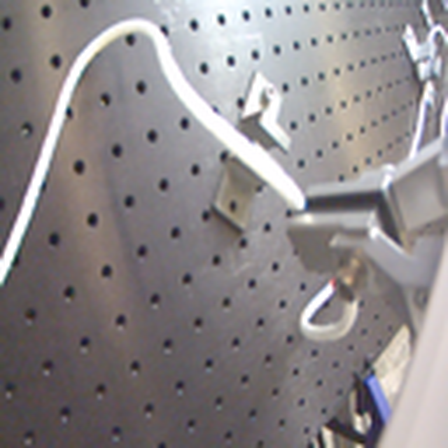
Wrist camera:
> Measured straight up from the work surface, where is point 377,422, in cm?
2.2 centimeters
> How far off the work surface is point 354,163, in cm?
0.0 centimeters
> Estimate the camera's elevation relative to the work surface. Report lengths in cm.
21.0 centimeters
